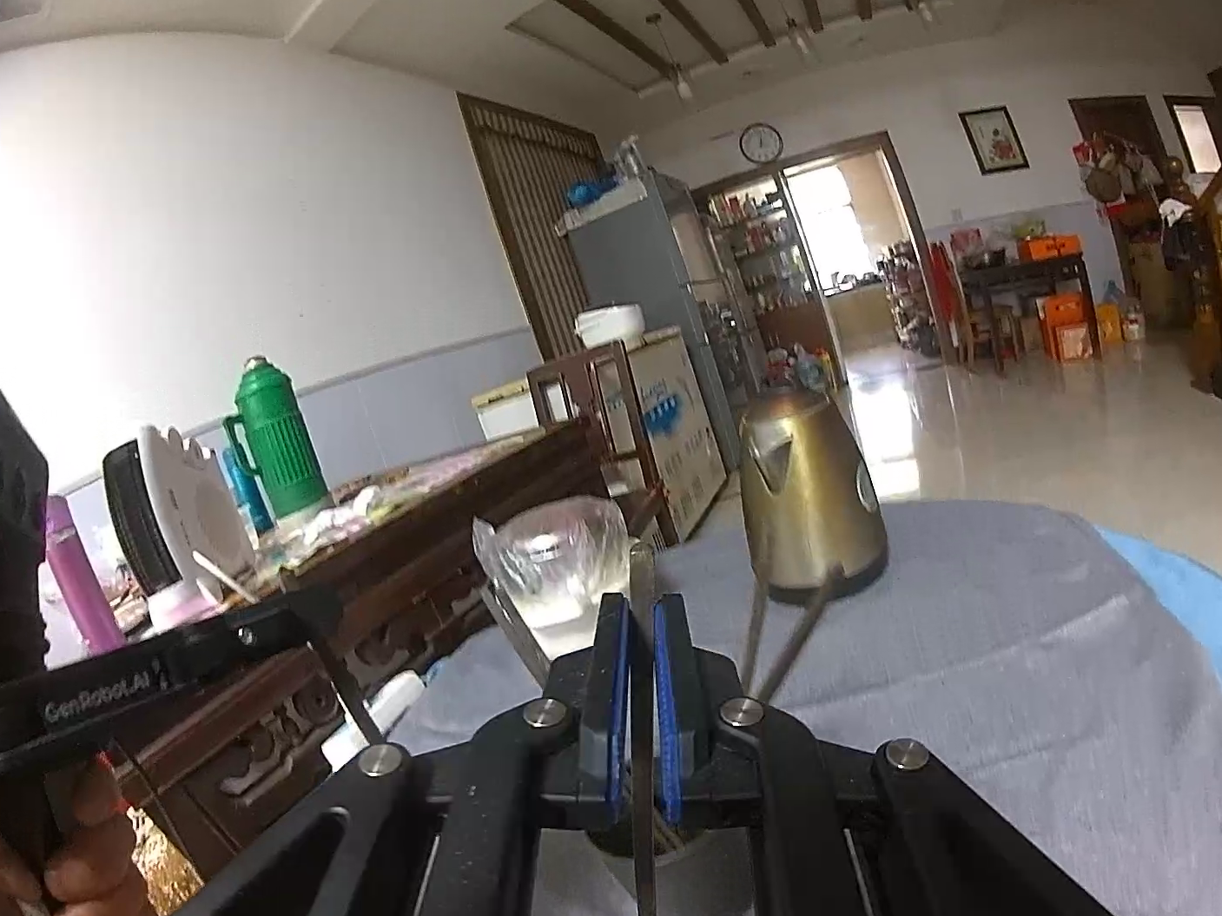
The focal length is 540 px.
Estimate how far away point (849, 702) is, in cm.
37.4
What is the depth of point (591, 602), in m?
0.52
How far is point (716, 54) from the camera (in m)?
2.97
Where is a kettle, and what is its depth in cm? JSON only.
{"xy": [811, 510], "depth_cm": 50.6}
